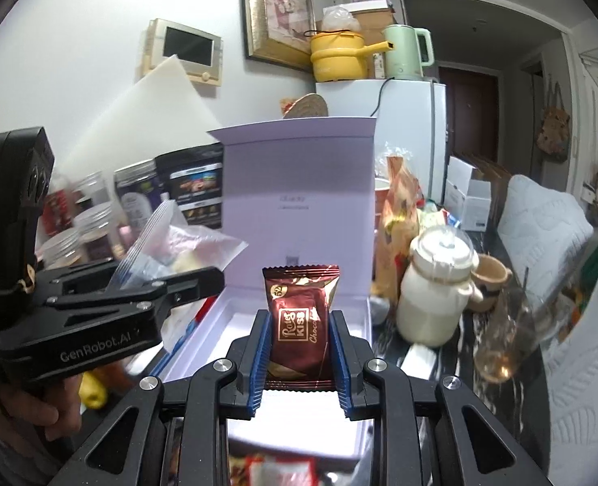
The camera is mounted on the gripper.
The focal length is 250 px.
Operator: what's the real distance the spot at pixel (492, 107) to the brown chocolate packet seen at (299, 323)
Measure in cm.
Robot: 394.4 centimeters
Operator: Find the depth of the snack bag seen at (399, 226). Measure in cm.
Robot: 29.7 centimeters
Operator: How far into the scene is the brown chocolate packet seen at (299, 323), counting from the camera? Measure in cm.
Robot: 11.4 centimeters
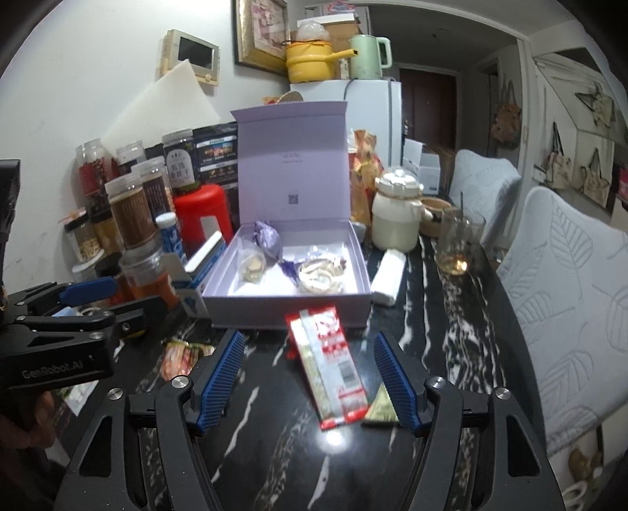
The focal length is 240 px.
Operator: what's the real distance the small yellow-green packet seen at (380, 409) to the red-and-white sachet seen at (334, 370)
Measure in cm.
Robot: 6.5 centimeters
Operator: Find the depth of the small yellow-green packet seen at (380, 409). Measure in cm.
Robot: 20.0 centimeters
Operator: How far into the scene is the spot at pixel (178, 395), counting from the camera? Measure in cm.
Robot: 6.9 centimeters
